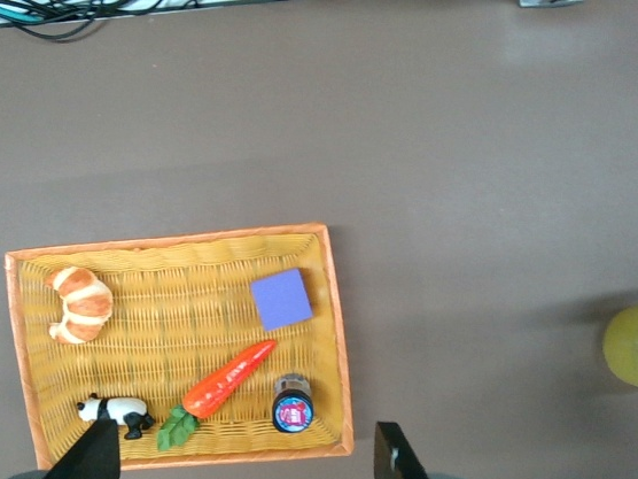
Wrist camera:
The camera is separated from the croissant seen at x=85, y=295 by 21.7 in.
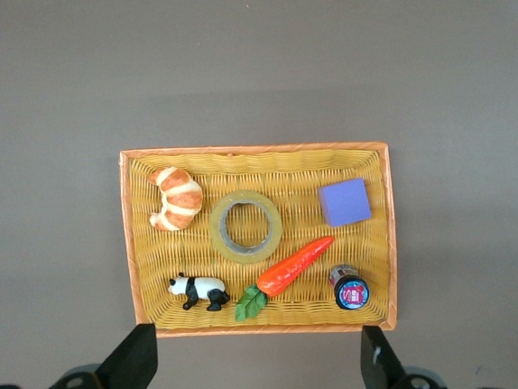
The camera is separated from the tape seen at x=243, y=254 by 21.0 in.
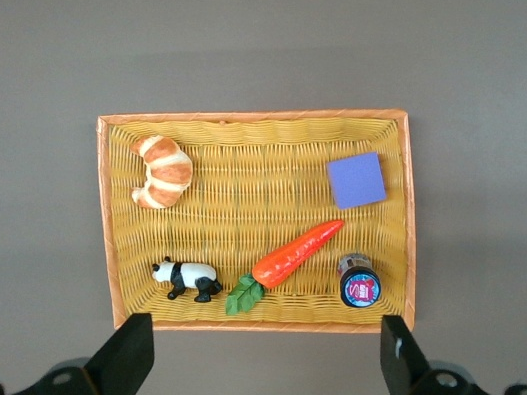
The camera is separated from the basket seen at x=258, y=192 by 21.7 in.
